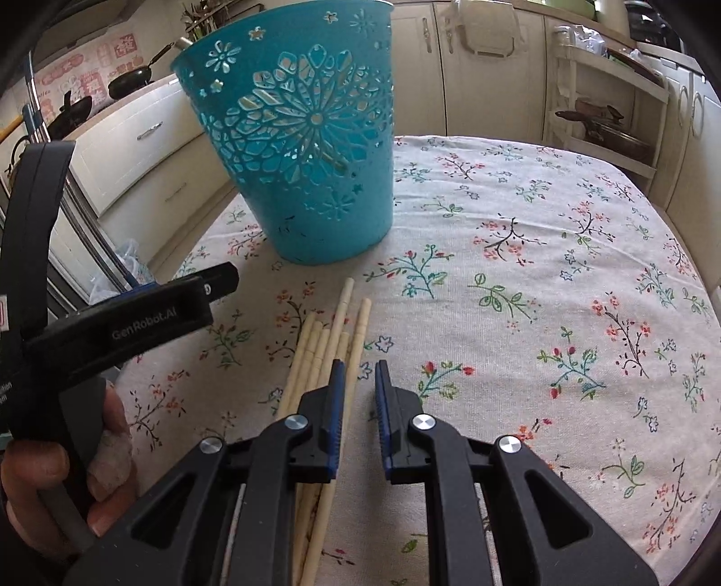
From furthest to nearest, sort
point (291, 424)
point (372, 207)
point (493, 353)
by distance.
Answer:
point (372, 207) → point (493, 353) → point (291, 424)

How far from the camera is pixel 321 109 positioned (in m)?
0.10

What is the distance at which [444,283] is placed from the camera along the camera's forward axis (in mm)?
158

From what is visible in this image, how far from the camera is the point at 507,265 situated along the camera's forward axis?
6.28 inches

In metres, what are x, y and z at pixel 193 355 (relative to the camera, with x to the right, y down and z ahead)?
(-0.109, 0.035, 0.156)

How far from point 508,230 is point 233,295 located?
0.21 m

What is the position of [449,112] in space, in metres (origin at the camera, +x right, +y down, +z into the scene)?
(0.322, -0.682, 0.791)

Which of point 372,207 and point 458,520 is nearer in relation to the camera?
point 458,520

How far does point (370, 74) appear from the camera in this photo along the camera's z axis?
0.332 feet

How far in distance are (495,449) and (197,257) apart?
258mm

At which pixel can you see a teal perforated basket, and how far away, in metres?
(307,149), 0.118 metres

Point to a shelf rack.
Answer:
(604, 113)

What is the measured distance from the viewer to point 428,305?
151mm

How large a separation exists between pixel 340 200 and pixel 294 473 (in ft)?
0.44

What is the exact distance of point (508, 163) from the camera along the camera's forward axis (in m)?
0.24

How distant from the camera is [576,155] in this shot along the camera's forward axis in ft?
0.79

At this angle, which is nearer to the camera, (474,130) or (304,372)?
(304,372)

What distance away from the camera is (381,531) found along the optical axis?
0.277 feet

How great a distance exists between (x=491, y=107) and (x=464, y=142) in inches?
28.67

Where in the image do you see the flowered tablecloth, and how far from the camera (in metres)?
[518,271], 0.155 metres
